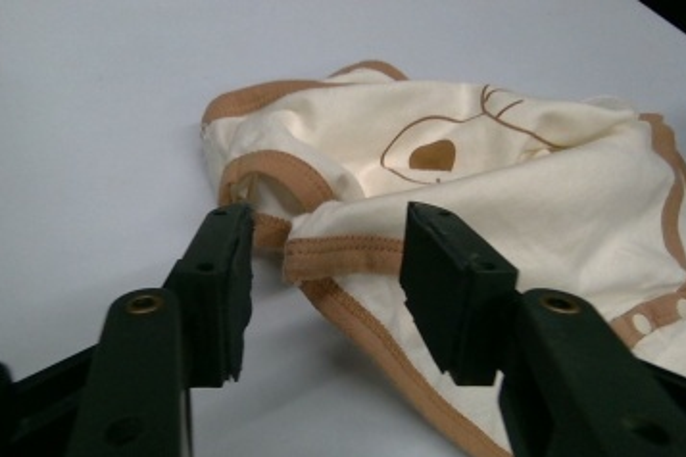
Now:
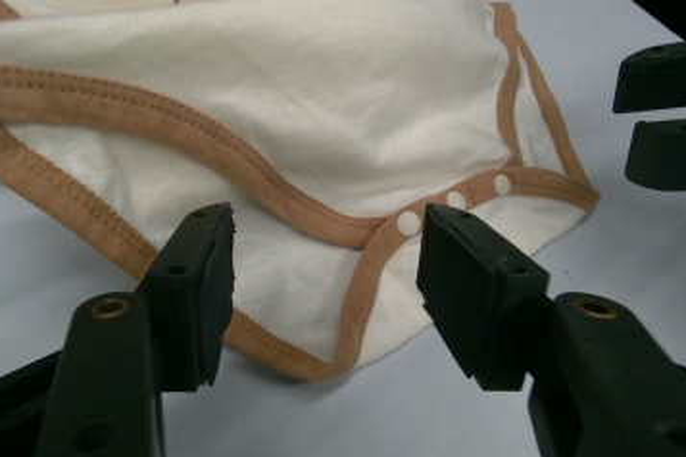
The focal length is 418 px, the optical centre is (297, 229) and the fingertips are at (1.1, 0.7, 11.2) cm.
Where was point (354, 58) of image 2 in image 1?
[576, 209]
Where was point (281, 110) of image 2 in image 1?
[517, 255]
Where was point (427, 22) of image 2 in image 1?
[626, 168]
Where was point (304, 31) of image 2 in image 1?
[545, 194]
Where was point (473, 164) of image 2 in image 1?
[654, 286]
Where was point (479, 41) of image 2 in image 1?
[655, 169]
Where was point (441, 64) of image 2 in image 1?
[630, 198]
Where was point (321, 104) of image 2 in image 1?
[546, 247]
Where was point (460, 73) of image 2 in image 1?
[639, 201]
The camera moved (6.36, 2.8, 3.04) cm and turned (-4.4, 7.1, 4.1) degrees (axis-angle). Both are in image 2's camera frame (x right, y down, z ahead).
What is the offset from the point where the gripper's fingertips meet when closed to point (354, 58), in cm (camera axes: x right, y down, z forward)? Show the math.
Same point in image 1: (576, 209)
Lens distortion: small
Corrected for the turn = (576, 209) rotated by (4.4, -7.1, -4.1) degrees = (505, 162)
Parallax in x = 505 - 354 = 151 px
Pixels from centre = 505 - 297 = 208 px
Depth = (focal length * move right - pixels from centre * move ahead) / parallax = (418 * 6.36 - 208 * 3.04) / 151 = (2658.48 - 632.32) / 151 = 2026.16 / 151 = 13.4 cm
Right of the camera = (x - centre x) * depth / focal length = (354 - 297) * 13.4 / 418 = 1.8 cm
Down from the camera = (y - centre y) * depth / focal length = (58 - 229) * 13.4 / 418 = -5.5 cm
From the fingertips = (right, down, depth) - fingertips = (1.8, -5.5, 13.4) - (1.1, 0.7, 11.2) = (0.7, -6.2, 2.2) cm
Between the fingers? no
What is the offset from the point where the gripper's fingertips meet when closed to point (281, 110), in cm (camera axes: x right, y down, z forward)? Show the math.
Same point in image 1: (517, 255)
Lens distortion: small
Corrected for the turn = (517, 255) rotated by (4.4, -7.1, -4.1) degrees = (455, 209)
Parallax in x = 455 - 281 = 174 px
Pixels from centre = 455 - 297 = 158 px
Depth = (focal length * move right - pixels from centre * move ahead) / parallax = (418 * 6.36 - 158 * 3.04) / 174 = (2658.48 - 480.32) / 174 = 2178.16 / 174 = 12.5 cm
Right of the camera = (x - centre x) * depth / focal length = (281 - 297) * 12.5 / 418 = -0.5 cm
Down from the camera = (y - centre y) * depth / focal length = (110 - 229) * 12.5 / 418 = -3.6 cm
From the fingertips = (right, down, depth) - fingertips = (-0.5, -3.6, 12.5) - (1.1, 0.7, 11.2) = (-1.6, -4.3, 1.3) cm
Between the fingers? no
